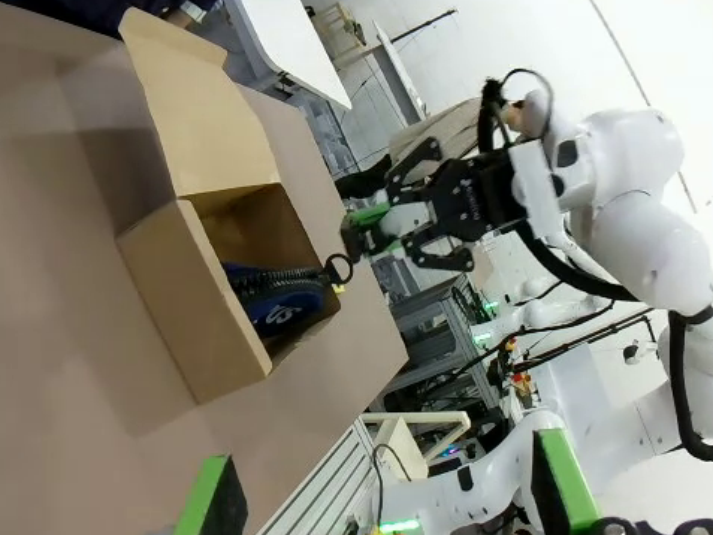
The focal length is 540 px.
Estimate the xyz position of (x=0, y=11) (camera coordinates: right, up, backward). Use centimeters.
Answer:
(-36.4, 26.7, -42.6)

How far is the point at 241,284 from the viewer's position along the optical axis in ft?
1.697

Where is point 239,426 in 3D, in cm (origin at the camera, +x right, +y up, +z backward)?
(-12.4, -16.7, -54.7)

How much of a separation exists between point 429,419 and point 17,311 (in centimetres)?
132.7

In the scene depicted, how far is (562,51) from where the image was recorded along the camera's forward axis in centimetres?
388.6

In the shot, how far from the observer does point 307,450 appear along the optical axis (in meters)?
0.638

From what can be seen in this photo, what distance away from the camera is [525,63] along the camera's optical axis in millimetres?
4008

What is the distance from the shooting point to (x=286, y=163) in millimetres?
961

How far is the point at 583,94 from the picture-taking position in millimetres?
3887

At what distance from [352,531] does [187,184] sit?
70.0 centimetres

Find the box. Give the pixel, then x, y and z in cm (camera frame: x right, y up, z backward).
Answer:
(184, 286), at (-15.7, -1.6, -47.9)

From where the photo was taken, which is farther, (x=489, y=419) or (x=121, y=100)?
(x=489, y=419)

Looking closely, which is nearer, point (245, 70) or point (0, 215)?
point (0, 215)

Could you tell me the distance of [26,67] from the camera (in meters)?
0.443

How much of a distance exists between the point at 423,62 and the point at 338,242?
12.122ft

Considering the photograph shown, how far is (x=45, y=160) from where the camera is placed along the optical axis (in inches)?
17.14

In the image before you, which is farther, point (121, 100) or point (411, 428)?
point (411, 428)

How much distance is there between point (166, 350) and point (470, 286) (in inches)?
97.96
